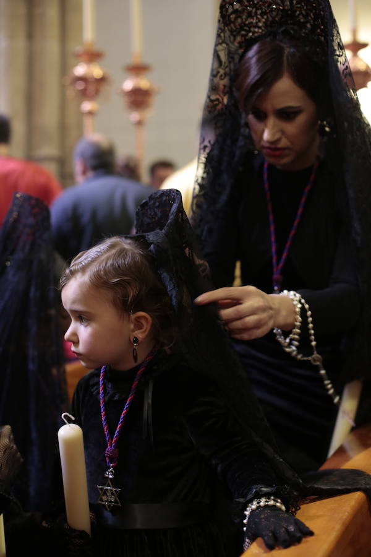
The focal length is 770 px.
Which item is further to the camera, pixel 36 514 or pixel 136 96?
pixel 136 96

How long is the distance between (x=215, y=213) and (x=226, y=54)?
45 cm

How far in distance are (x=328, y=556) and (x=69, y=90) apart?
169 inches

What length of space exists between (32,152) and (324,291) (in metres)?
5.20

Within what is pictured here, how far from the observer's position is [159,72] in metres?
7.90

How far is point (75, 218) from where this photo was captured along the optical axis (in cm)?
439

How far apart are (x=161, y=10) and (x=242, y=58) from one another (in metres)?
6.11

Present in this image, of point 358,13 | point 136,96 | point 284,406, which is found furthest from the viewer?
point 358,13

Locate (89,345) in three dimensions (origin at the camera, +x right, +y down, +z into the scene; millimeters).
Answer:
(-199, 138, 1596)

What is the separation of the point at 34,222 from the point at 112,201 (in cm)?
214

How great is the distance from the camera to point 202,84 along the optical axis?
308 inches

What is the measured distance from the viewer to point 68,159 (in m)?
6.86

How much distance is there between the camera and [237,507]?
1.50m

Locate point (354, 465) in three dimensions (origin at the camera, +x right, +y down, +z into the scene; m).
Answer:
(0.40, 0.44, 1.82)

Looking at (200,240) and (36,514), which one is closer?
(36,514)

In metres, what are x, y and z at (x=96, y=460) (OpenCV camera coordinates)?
(-0.20, 0.40, 1.70)

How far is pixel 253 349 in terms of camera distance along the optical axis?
227 centimetres

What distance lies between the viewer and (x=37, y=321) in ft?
7.52

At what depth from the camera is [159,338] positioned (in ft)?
5.51

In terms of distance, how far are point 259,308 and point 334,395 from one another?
569 mm

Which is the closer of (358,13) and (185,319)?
(185,319)

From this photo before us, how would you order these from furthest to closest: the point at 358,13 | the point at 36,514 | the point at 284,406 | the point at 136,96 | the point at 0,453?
the point at 358,13 → the point at 136,96 → the point at 284,406 → the point at 36,514 → the point at 0,453

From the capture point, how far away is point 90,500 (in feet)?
5.57
